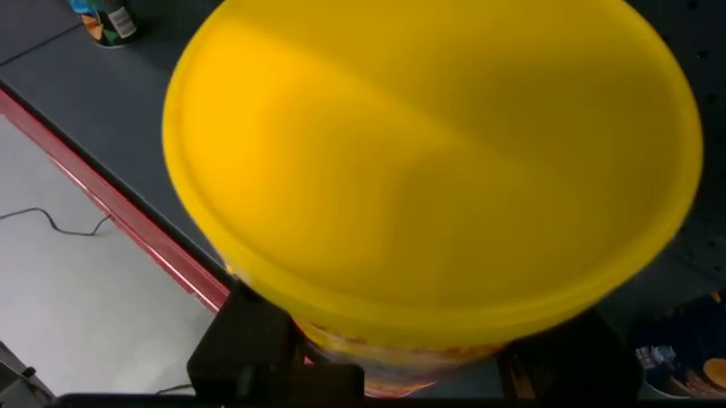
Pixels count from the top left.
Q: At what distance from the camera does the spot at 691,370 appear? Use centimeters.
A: It's about 26.6 cm away.
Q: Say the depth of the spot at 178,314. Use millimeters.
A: I'd estimate 1200 mm.
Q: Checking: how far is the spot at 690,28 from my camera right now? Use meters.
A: Approximately 0.241 m.
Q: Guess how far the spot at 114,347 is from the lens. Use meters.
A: It's roughly 1.182 m from the lens.
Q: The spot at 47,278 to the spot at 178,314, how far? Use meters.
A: 0.512 m or so.
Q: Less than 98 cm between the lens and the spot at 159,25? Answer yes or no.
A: Yes.
